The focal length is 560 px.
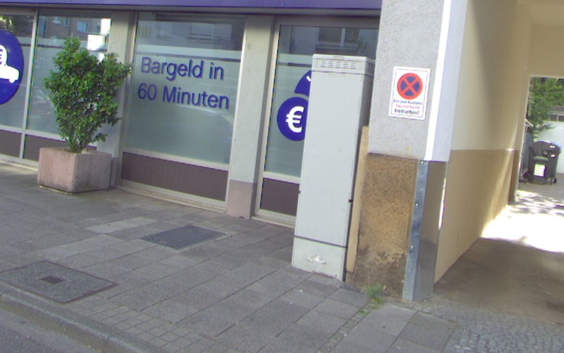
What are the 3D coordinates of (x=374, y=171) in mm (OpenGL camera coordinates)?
(770, 43, -4752)

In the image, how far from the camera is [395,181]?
468 centimetres

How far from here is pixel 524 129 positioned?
14.0m

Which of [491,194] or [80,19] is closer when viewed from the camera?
[491,194]

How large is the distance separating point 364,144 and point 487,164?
3872 millimetres

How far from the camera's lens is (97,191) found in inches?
293

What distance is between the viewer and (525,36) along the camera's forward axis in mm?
11566

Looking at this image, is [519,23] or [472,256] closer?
[472,256]

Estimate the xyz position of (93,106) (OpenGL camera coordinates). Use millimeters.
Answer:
(-2546, 910, -7461)

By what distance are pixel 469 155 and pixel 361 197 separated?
6.55 feet

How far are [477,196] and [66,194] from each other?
5.27 meters

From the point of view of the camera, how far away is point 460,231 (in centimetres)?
637

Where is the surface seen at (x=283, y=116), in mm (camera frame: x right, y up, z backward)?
(10, 703, -6805)

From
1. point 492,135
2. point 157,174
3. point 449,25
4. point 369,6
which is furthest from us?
point 492,135

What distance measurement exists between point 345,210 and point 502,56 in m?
4.63

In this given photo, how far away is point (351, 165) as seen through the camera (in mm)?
4921

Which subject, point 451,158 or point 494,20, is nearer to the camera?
point 451,158

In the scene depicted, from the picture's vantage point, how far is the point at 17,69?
879 cm

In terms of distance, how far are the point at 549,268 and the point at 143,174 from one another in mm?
5203

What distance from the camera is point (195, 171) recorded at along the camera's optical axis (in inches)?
290

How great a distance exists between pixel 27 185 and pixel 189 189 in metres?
2.22

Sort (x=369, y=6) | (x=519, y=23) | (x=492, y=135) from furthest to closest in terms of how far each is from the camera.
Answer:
(x=519, y=23) > (x=492, y=135) > (x=369, y=6)

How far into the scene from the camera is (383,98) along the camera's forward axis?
4.71m
